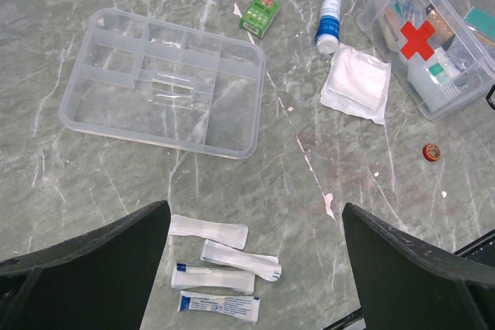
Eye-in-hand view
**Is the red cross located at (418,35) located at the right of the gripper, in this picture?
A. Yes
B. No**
A

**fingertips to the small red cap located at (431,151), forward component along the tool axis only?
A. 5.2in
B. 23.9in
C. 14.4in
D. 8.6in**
D

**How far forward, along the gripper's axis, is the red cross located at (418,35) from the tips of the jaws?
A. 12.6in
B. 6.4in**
A

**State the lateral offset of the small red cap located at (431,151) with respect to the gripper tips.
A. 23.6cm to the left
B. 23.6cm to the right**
B

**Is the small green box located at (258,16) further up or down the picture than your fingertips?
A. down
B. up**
B

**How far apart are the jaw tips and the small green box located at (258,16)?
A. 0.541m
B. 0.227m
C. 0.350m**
C

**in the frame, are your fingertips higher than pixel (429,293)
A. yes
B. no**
A

